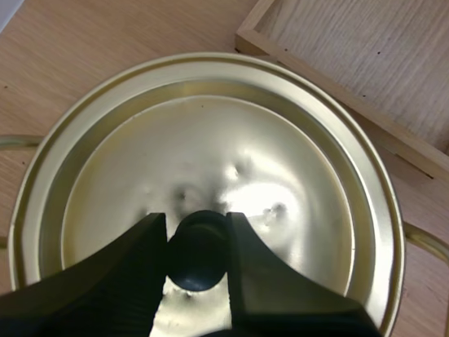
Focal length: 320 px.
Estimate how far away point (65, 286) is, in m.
0.068
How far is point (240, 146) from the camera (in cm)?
14.5
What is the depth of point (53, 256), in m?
0.142
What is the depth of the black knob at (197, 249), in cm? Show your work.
Actual span ≈ 3.0 cm
Opposite edges: (197, 211), (197, 291)
Span in the image = 291 - 211 = 80 px
Depth = focal length * actual span / span in the image = 320 * 3.0 / 80 = 12.0 cm
